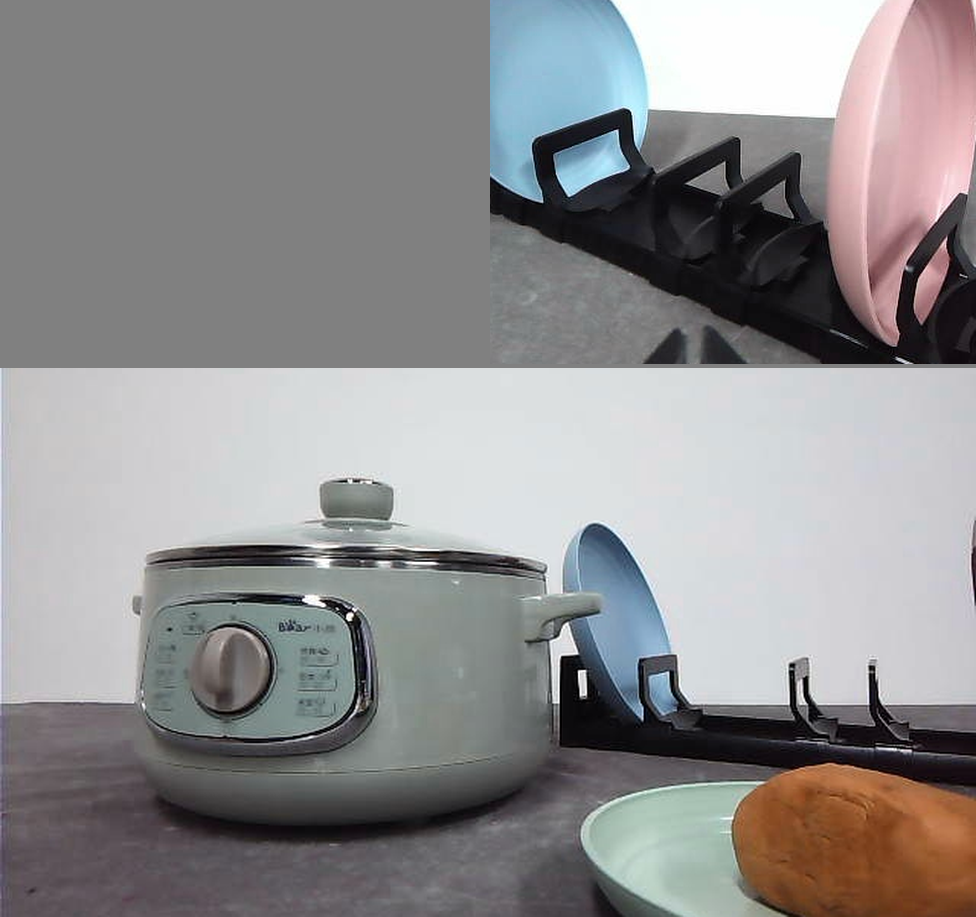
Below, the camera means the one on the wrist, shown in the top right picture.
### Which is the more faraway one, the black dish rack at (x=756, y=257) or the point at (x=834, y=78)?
The point at (x=834, y=78).

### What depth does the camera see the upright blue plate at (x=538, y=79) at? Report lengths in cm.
About 46.1 cm.

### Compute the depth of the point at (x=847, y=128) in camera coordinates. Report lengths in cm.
About 23.8 cm.

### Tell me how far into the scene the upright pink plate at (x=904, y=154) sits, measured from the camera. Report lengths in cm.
About 36.8 cm.

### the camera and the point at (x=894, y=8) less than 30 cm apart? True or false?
True.

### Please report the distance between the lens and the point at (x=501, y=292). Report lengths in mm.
About 362 mm.

